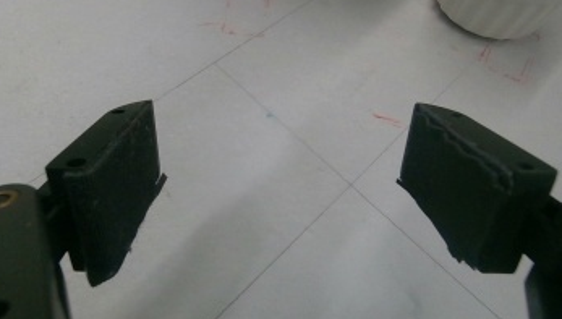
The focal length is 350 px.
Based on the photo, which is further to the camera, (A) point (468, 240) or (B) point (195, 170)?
(B) point (195, 170)

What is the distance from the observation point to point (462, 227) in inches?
3.41

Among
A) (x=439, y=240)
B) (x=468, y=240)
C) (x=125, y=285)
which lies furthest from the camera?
(x=439, y=240)

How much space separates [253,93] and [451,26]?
128mm

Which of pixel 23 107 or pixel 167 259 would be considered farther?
pixel 23 107

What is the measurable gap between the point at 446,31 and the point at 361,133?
9.4 centimetres

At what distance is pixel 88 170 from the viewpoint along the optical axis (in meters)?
0.069

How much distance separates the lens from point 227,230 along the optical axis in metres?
0.141

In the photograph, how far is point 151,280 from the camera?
0.419 ft

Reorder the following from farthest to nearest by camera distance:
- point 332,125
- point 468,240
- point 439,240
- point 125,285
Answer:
1. point 332,125
2. point 439,240
3. point 125,285
4. point 468,240

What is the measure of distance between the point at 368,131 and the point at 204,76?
8.5cm

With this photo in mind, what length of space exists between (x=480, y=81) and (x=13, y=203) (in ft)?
0.687

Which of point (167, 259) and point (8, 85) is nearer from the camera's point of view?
point (167, 259)

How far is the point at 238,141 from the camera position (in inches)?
6.32

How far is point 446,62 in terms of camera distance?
199 mm

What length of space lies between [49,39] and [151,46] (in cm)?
5.3

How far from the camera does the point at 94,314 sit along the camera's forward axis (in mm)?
120

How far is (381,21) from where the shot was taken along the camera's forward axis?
208 mm

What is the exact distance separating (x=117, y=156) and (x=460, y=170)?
0.081m

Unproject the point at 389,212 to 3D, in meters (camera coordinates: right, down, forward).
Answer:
(0.046, 0.023, 0.153)

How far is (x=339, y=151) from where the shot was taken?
0.164 meters

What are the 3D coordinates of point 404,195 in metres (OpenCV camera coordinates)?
(0.053, 0.016, 0.157)

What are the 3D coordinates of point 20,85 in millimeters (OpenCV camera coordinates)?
(-126, -36, 160)
